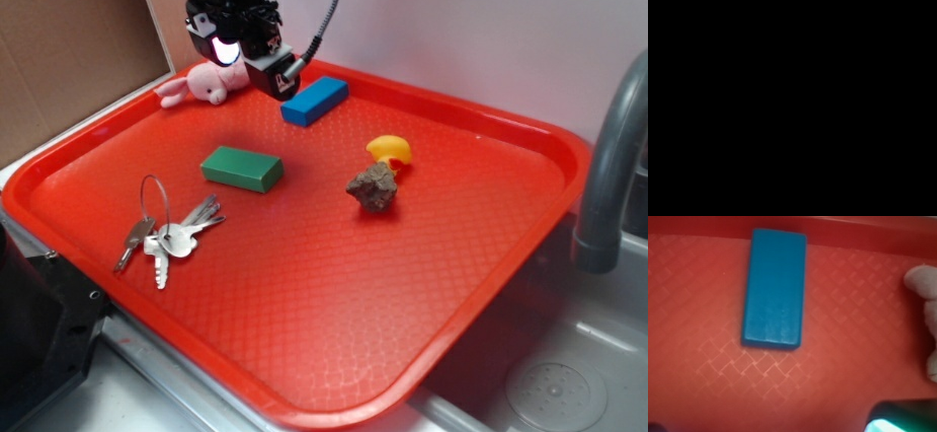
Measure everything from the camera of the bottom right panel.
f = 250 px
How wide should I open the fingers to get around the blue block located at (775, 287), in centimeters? 3.0 centimeters
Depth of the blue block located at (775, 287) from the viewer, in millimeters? 128 millimeters
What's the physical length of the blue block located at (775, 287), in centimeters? 6.4 centimeters
